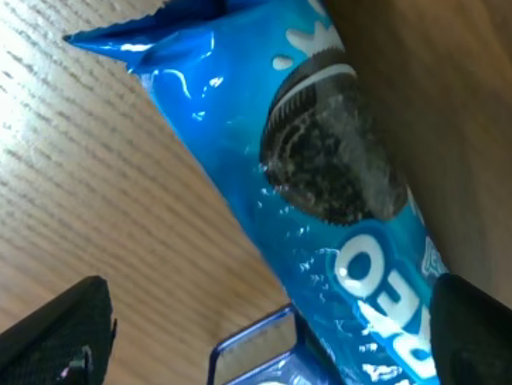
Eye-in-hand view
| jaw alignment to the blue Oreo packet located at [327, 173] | right by 1.3 cm, up by 2.6 cm |
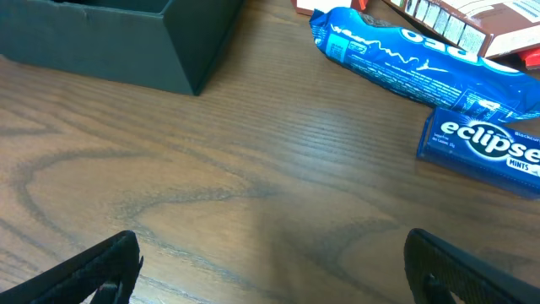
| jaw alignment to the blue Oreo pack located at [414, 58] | right by 10.8 cm, up by 5.0 cm |
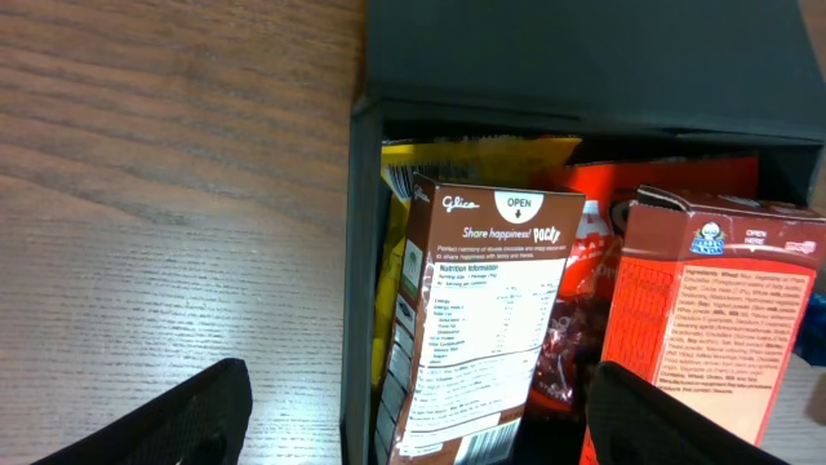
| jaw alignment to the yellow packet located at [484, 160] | right by 3.4 cm, up by 1.4 cm |
